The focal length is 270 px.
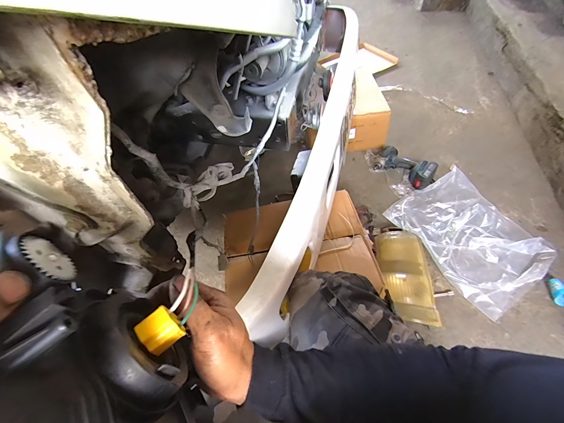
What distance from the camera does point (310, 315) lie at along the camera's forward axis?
467 mm

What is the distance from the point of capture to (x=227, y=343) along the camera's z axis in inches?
9.40

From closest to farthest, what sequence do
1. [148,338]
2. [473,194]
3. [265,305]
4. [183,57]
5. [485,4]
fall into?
[148,338] → [183,57] → [265,305] → [473,194] → [485,4]

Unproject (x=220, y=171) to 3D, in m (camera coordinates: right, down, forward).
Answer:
(-0.107, -0.069, 0.472)

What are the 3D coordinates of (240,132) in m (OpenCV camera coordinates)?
(-0.082, -0.156, 0.534)

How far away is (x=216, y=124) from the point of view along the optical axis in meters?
0.51

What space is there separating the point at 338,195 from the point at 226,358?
28.39 inches

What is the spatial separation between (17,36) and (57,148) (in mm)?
70

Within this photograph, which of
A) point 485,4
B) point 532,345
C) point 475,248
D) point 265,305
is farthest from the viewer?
point 485,4

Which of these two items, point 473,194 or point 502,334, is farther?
point 473,194

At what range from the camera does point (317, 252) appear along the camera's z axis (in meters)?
0.76

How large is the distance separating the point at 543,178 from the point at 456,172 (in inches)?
13.70

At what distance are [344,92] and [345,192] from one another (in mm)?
323

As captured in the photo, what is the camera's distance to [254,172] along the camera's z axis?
604 mm

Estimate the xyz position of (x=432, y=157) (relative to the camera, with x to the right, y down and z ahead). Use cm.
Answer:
(71.6, -25.5, 128.7)

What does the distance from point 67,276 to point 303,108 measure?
0.83 meters

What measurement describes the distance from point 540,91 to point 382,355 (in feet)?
5.09

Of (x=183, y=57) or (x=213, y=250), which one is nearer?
(x=183, y=57)

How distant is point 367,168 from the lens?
47.23 inches

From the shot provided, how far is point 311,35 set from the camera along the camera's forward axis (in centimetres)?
75.4

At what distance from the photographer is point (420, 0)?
2.18 m

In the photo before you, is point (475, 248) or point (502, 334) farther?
point (475, 248)

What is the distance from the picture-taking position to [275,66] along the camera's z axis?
0.57 m
